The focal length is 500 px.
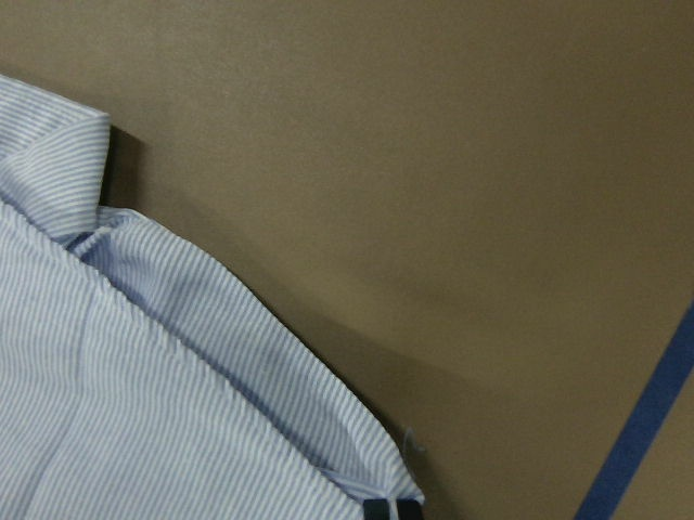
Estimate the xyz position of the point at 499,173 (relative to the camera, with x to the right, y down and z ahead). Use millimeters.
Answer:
(54, -30, 179)

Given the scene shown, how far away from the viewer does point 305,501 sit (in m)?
0.166

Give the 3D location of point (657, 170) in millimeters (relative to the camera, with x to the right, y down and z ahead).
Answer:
(105, -30, 169)

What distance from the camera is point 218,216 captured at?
0.652ft

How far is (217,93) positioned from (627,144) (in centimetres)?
15.4

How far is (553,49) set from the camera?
0.178m

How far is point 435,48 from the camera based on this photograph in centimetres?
18.6

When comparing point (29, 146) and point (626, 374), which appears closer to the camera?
point (626, 374)

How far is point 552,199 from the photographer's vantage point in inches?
6.90

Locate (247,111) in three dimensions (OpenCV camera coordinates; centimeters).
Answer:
(-4.0, -5.9, 19.9)

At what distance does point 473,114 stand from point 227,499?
163 mm

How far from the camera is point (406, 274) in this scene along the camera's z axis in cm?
18.3

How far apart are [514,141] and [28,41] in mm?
212

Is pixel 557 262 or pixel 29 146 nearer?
pixel 557 262

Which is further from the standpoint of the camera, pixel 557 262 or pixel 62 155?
pixel 62 155

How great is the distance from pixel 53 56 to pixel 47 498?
0.602 ft

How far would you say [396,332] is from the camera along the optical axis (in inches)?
7.18

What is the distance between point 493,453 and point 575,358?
0.043 m

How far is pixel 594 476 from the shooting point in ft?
0.548

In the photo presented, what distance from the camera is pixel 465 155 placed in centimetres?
18.2

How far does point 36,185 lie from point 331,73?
12.3 centimetres
